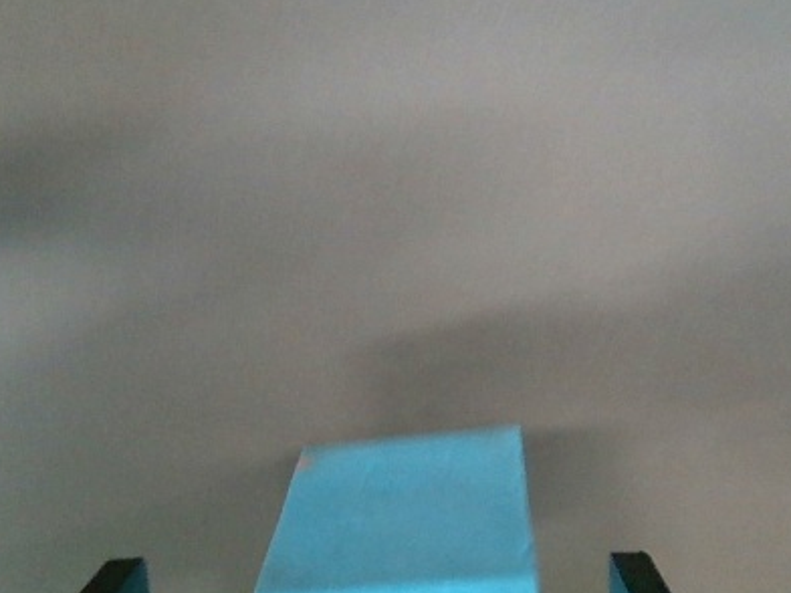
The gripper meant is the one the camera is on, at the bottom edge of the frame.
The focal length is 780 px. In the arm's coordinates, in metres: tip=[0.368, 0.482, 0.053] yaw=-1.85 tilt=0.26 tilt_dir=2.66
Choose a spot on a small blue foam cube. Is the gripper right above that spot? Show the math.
Small blue foam cube: at (408, 591)
Where the gripper would land: (383, 565)
Error right in the image ~ 0.006 m
Error up in the image ~ 0.009 m (measured in the arm's xy plane; from this camera angle, the point appears below the landing spot)
Image right, in the arm's axes = (cos(yaw), sin(yaw)) = (cos(-1.85), sin(-1.85)) = (-0.276, -0.961)
Image up, in the arm's axes = (-sin(yaw), cos(yaw)) = (0.961, -0.276)
Move = error right * image right + error up * image up = 0.006 * (-0.276, -0.961) + 0.009 * (0.961, -0.276) = (0.007, -0.008) m
New position = tip + move = (0.368, 0.482) + (0.007, -0.008) = (0.375, 0.474) m
Distance to move = sqrt(0.007**2 + (-0.008)**2) = 0.011 m
Lined up (within 0.02 m)? 0.011 < 0.02, so yes
